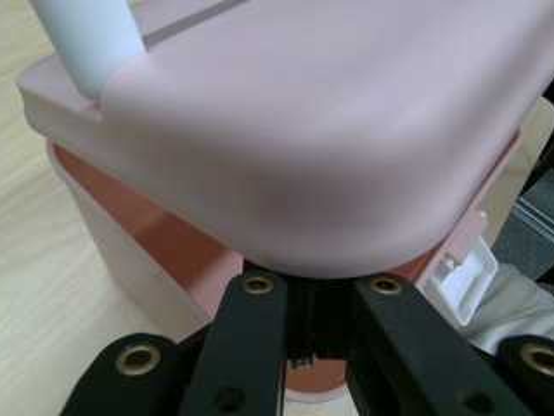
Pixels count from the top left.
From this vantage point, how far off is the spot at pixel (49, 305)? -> The camera sees the spot at pixel (49, 305) at a depth of 23.3 centimeters.
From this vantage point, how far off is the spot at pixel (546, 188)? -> The camera sees the spot at pixel (546, 188) at a depth of 138.6 centimeters.
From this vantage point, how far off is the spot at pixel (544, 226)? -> The camera sees the spot at pixel (544, 226) at a depth of 128.2 centimeters.
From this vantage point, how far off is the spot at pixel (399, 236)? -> The camera sees the spot at pixel (399, 236) at a depth of 7.8 centimeters.
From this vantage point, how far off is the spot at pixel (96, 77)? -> The camera sees the spot at pixel (96, 77) at a depth of 8.6 centimeters.
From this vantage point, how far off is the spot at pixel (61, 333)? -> The camera sees the spot at pixel (61, 333) at a depth of 22.7 centimeters.
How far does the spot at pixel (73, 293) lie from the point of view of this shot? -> From where the picture was taken, the spot at pixel (73, 293) is about 24.0 centimeters away.
